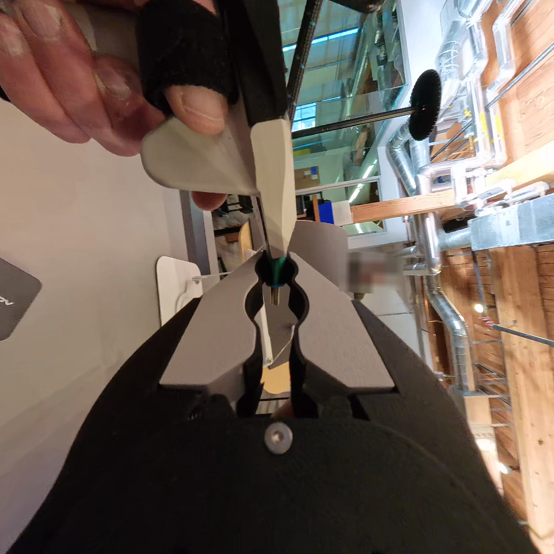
Which of the green plug at [276, 269] or pixel [428, 90] is the shorter distance from the camera?

the green plug at [276, 269]

Please estimate how far the green plug at [276, 269] lies from pixel [464, 283].

4.71 meters

Compared with pixel [527, 101], is pixel [464, 283] farther from the camera? Return a boolean.

true

Find which of pixel [465, 317] and pixel [360, 87] lies farther from the camera.

pixel [360, 87]

How long would a straight line from pixel [465, 317] to pixel [222, 284] be?

4.83 meters

Estimate the distance between the camera and pixel [79, 139].

0.12 meters

